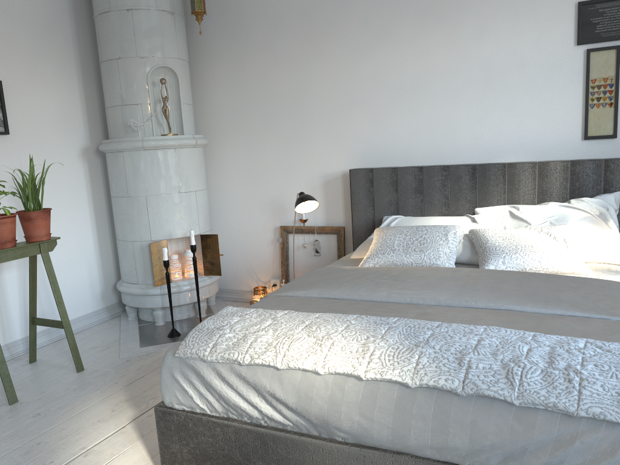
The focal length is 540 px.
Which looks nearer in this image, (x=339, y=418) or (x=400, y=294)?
(x=339, y=418)

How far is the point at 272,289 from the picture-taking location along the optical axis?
13.9 ft

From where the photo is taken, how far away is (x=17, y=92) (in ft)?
11.4

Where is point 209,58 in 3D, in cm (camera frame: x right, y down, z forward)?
(-77, -142, 414)

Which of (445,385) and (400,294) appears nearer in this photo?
(445,385)

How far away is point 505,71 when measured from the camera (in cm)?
324

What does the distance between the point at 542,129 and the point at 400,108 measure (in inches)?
35.0

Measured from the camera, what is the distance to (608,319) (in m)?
1.94

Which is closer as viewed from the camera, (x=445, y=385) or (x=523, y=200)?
(x=445, y=385)

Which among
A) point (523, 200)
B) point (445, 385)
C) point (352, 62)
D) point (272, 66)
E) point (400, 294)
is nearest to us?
point (445, 385)

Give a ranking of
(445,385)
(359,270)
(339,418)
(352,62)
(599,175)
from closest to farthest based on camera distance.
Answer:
1. (445,385)
2. (339,418)
3. (359,270)
4. (599,175)
5. (352,62)

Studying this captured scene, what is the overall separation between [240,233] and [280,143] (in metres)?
0.81

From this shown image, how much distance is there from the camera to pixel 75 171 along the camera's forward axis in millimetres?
3884

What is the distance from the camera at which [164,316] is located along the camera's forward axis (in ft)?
12.8

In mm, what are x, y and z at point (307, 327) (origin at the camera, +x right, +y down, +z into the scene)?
(-9, 292, 1845)

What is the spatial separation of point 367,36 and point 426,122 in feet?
2.30

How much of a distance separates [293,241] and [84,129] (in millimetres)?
1766

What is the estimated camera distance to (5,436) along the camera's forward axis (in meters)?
2.44

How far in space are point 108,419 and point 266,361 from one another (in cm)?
124

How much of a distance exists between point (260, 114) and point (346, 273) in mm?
1891

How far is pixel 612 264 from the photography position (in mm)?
2746

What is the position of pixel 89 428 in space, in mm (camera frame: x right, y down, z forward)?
(-1012, 855, 2461)

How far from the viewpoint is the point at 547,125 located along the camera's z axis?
3197 millimetres
